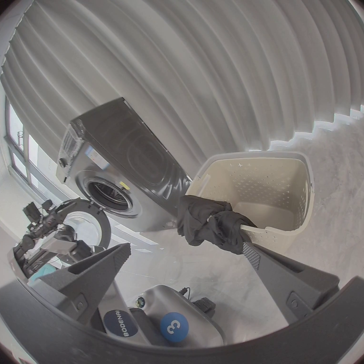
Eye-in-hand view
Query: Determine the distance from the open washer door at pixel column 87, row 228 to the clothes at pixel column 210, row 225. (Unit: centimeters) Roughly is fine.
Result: Approximately 79 centimeters.
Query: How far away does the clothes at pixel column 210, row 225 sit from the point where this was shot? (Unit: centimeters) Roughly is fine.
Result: Approximately 33 centimeters.
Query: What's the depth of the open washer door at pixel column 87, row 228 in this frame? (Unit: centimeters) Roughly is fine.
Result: Approximately 65 centimeters.
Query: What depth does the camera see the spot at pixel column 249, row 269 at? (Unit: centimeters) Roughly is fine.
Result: Approximately 42 centimeters.
